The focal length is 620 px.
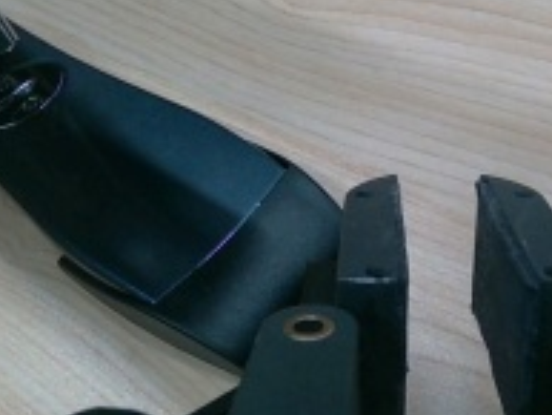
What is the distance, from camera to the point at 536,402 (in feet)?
0.235

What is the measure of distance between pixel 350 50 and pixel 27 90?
0.093m

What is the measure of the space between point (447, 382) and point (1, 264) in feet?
0.376

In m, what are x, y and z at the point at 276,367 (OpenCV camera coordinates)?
(0.000, 0.016, 0.064)

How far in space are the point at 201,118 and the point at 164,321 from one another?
0.183 feet

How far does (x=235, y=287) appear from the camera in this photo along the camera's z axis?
0.135 m

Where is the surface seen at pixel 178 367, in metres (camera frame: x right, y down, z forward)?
(-0.020, 0.035, 0.141)

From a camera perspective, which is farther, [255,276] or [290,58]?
[290,58]

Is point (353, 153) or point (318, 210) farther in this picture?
point (353, 153)

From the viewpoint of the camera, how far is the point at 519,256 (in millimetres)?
74

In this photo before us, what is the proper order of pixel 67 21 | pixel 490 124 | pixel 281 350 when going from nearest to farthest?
pixel 281 350 → pixel 490 124 → pixel 67 21

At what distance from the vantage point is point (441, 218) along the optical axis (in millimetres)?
147

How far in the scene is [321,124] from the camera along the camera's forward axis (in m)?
0.175

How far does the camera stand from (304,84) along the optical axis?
0.612 feet

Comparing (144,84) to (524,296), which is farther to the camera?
(144,84)

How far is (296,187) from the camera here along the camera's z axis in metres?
0.145

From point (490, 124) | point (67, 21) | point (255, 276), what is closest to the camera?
point (255, 276)

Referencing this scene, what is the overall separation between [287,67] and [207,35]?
0.113 feet

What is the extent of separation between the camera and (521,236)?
2.98 inches

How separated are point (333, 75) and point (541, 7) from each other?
7.1 centimetres

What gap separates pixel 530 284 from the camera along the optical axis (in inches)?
2.70

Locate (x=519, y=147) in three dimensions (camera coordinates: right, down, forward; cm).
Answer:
(6.4, -1.6, 15.5)

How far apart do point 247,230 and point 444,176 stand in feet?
0.172
